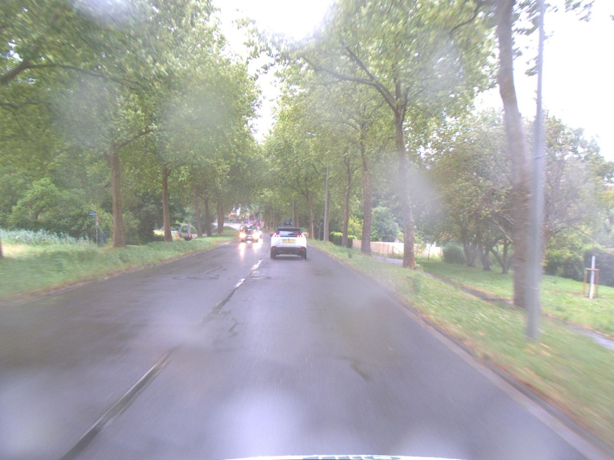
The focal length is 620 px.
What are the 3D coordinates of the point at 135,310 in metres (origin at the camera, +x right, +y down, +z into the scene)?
(-3.13, 1.40, 11.38)

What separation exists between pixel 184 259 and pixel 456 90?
614 inches

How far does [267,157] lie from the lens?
67.5 meters

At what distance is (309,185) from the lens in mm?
68295

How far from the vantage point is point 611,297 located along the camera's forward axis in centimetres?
2958

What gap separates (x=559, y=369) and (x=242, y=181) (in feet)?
214

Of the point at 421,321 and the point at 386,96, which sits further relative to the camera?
the point at 386,96

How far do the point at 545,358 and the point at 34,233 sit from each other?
57.8 m

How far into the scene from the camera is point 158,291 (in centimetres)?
1481

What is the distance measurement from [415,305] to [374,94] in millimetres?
16444

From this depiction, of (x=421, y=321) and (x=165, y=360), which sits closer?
(x=165, y=360)

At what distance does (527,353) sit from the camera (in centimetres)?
724

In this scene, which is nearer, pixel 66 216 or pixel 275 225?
pixel 275 225

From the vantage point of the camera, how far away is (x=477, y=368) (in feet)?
22.8

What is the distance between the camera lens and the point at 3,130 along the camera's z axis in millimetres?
22356

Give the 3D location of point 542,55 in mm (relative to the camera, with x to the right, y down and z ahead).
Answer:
(3035, -2142, 7920)

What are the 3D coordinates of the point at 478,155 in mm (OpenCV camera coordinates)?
(11211, -4643, 40326)

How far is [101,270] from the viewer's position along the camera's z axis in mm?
17608

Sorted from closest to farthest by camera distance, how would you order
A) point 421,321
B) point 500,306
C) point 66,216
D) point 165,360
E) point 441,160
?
1. point 165,360
2. point 421,321
3. point 500,306
4. point 441,160
5. point 66,216

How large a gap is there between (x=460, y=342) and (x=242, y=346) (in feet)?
9.97

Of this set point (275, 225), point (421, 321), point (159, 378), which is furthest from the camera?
point (275, 225)

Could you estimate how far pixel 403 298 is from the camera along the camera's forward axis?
13685mm

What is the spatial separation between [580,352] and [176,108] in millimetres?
19801
